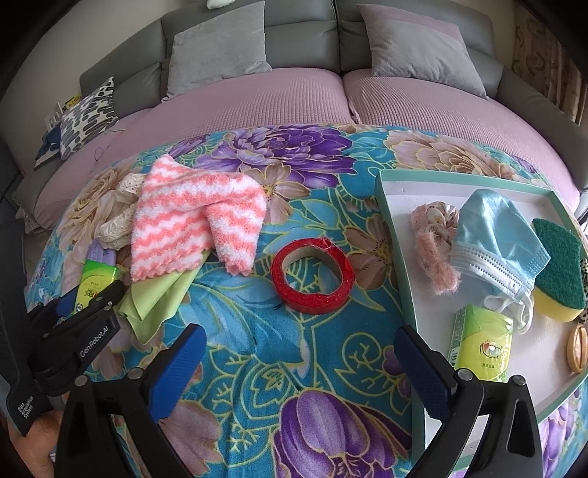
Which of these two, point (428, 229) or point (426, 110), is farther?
point (426, 110)

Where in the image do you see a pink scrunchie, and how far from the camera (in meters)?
(437, 242), 0.129 meters

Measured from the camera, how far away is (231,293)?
16.4 cm

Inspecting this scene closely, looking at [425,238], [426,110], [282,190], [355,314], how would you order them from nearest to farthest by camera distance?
[425,238] < [355,314] < [282,190] < [426,110]

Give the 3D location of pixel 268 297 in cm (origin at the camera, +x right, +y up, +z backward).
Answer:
(-2.2, -2.7, -16.1)

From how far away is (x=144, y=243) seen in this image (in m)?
0.17

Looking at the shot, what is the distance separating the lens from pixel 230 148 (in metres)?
0.27

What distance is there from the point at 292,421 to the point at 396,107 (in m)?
0.50

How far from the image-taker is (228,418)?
12.0 centimetres

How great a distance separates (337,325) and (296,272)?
0.05 meters

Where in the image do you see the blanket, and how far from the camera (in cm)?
(330, 367), 13.3 cm

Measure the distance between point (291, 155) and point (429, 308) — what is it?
21.4cm

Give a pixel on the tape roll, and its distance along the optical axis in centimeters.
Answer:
(312, 276), 16.6 centimeters

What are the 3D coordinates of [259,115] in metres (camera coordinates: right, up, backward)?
(-0.068, 0.255, -0.337)

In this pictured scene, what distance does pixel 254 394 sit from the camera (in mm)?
129

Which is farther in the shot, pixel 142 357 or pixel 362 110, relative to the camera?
pixel 362 110

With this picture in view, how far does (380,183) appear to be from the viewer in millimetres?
170

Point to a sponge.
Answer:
[558, 272]

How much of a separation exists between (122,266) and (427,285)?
0.953 feet

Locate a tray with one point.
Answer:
(397, 235)

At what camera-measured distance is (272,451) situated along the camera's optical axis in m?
0.11

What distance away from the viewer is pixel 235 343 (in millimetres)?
146

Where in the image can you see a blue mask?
[495, 239]
